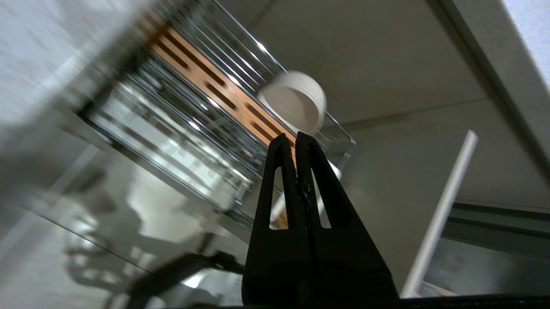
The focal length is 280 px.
range to point 384,234 (cm):
34.8
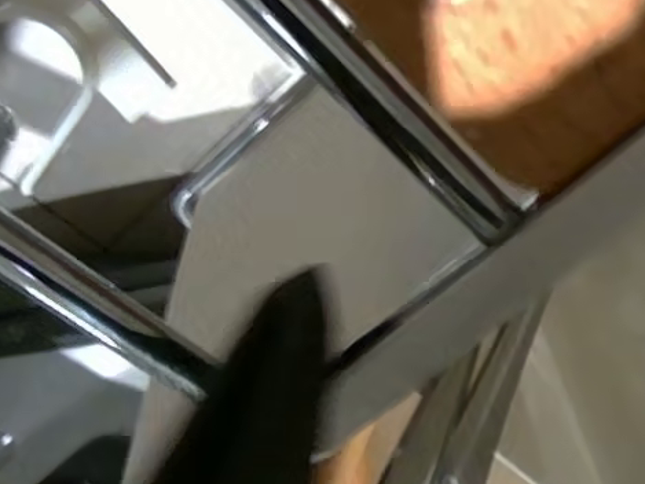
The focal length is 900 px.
range to point 68,147 (cm):
85.6
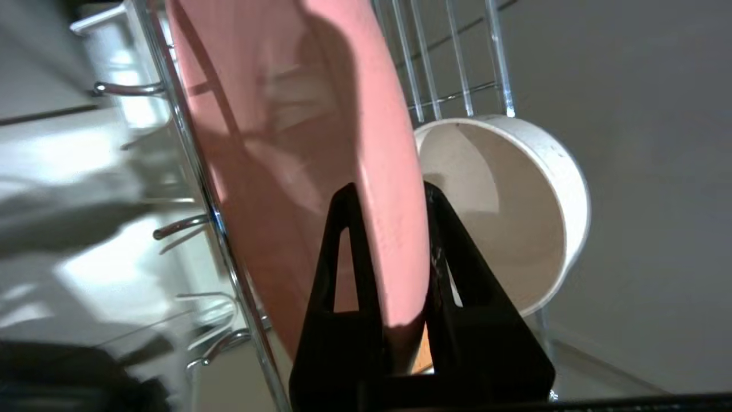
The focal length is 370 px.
range to point 143,330 (cm):
66.1
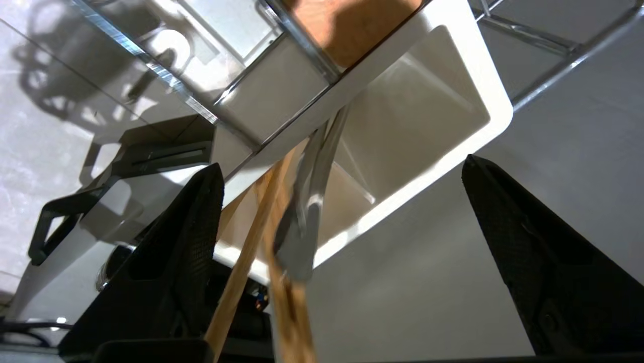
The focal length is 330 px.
range to point 32,319 (cm):
65.1
